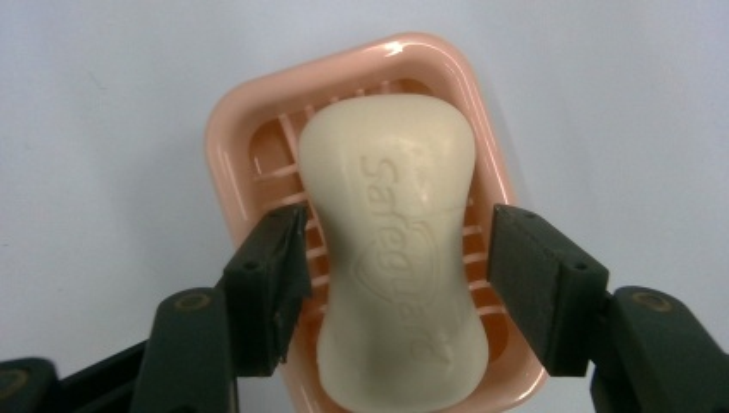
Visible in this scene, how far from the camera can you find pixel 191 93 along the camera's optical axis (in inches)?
5.49

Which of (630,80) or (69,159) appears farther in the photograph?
(630,80)

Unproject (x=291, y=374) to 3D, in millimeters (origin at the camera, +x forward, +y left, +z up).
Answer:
(126, 24, -57)

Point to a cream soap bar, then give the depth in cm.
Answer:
[394, 258], 8.6 cm

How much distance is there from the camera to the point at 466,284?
3.68 inches

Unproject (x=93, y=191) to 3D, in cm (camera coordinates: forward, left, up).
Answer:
(13.8, 10.1, 0.5)

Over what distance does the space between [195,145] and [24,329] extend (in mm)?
94

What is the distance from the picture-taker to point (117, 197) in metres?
0.139

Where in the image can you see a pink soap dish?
(234, 162)

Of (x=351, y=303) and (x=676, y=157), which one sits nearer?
(x=351, y=303)

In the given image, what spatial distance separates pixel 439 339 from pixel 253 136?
0.284 feet

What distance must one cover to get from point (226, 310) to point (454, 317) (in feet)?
0.173

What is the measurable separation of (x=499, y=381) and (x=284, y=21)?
0.494 ft

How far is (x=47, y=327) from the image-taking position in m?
0.140

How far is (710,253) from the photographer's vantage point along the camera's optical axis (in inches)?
6.55

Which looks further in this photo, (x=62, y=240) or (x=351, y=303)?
(x=62, y=240)

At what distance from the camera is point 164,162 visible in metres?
0.140

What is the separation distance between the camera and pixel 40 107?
13.5 centimetres

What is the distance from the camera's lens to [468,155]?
0.296ft
